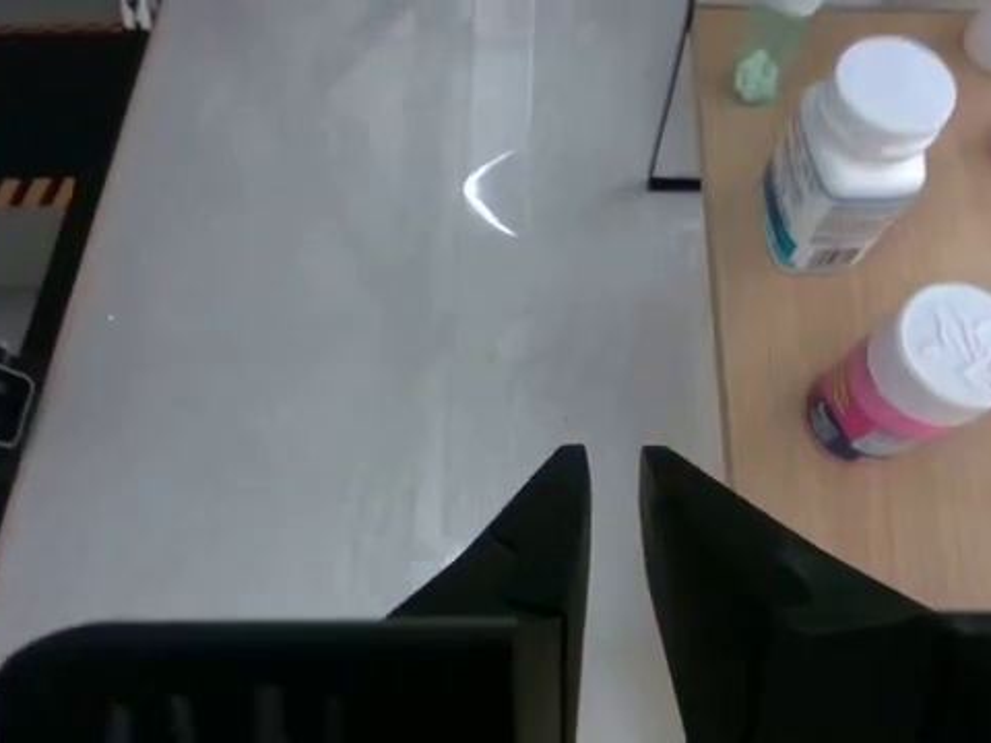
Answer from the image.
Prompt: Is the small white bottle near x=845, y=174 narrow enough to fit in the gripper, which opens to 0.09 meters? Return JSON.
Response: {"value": true}

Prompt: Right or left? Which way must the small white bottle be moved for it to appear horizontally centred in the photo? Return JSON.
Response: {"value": "left"}

